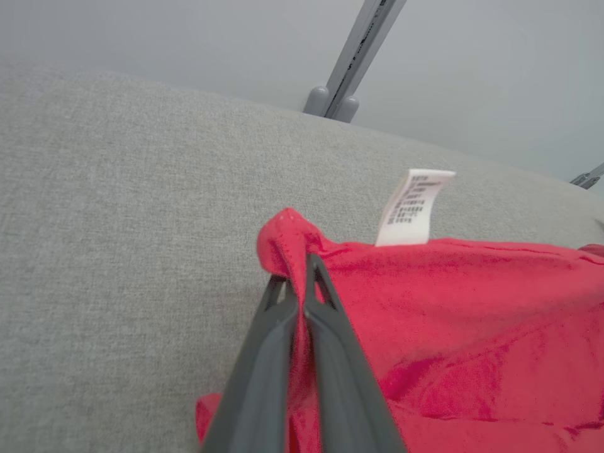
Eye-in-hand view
[request] For this image, determine the depth of the spot at pixel x=141, y=100.
A: 9.9 inches B: 6.7 inches
[reply] A
[request] With the spot at pixel x=255, y=284 as zero, what's the depth of the spot at pixel x=187, y=44?
A: 4.4 inches B: 7.9 inches C: 14.4 inches
[reply] C
[request] Compute the depth of the spot at pixel x=540, y=421 in camera coordinates.
A: 11.6 inches B: 4.5 inches C: 7.3 inches D: 18.6 inches
[reply] C
[request] Can you tell if the spot at pixel x=50, y=339 is more than 2.2 inches away from the camera?
A: No B: Yes
[reply] B
[request] How long would a straight line from the spot at pixel x=540, y=421 to the spot at pixel x=50, y=339 be?
A: 47.0 inches B: 18.0 inches C: 11.2 inches D: 29.1 inches
[reply] C
[request] Let me know the depth of the spot at pixel x=367, y=87.
A: 26.3 inches B: 46.8 inches C: 83.4 inches
[reply] A
